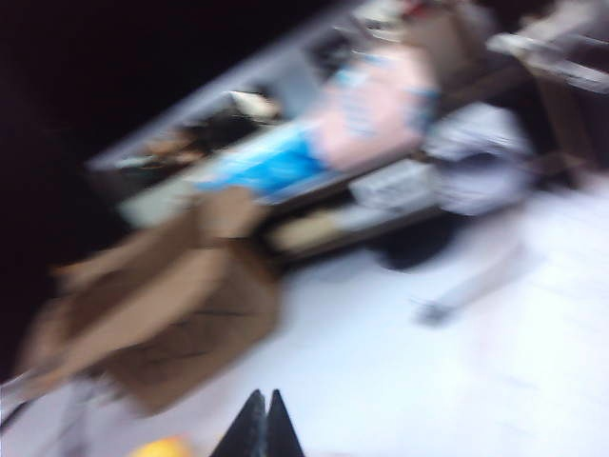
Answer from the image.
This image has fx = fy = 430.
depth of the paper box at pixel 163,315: 37.5cm
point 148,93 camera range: 57.3cm
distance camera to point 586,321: 30.2cm
